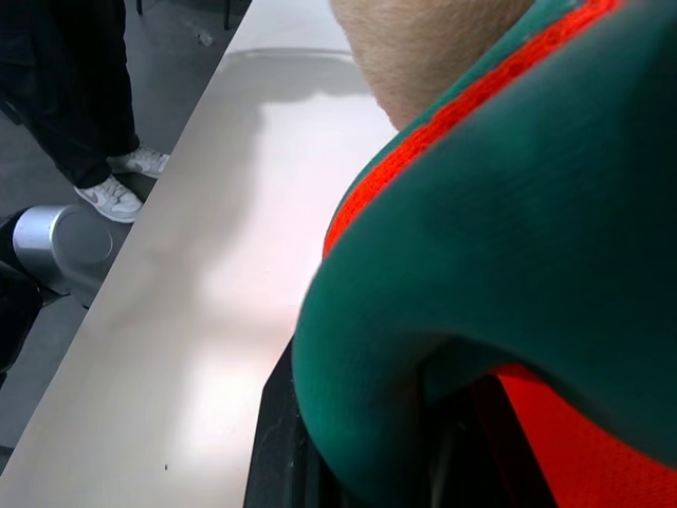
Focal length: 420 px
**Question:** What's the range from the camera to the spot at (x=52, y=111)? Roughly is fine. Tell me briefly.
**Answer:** 32 in from the camera.

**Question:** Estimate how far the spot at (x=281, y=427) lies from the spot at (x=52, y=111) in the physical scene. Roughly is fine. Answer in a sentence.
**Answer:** My estimate is 38 in.

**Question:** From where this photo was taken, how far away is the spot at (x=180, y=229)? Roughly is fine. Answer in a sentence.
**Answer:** I'd say 12 in.

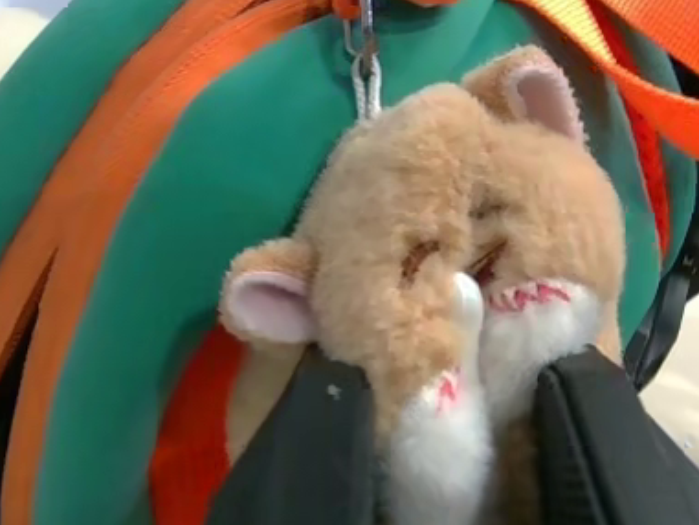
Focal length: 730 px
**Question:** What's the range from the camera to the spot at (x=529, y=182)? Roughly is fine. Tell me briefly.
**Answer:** 3 in from the camera.

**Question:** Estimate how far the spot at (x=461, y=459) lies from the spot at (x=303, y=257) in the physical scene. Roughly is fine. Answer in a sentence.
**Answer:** My estimate is 1 in.

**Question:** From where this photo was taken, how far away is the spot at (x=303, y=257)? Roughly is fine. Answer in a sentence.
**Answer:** I'd say 3 in.

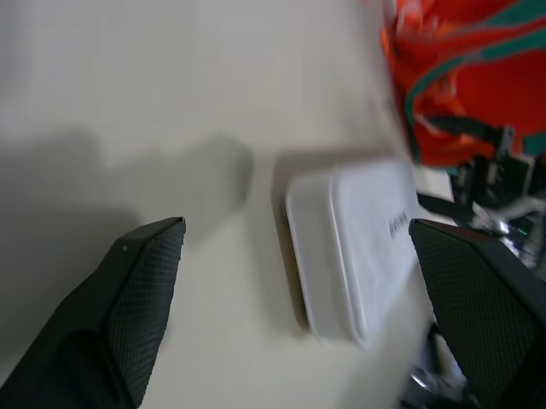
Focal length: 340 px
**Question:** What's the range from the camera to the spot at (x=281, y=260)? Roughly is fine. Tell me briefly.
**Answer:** 6 in from the camera.

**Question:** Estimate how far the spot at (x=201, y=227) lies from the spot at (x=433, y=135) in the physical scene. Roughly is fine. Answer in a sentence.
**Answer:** My estimate is 13 in.

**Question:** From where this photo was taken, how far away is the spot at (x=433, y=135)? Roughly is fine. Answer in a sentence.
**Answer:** I'd say 14 in.

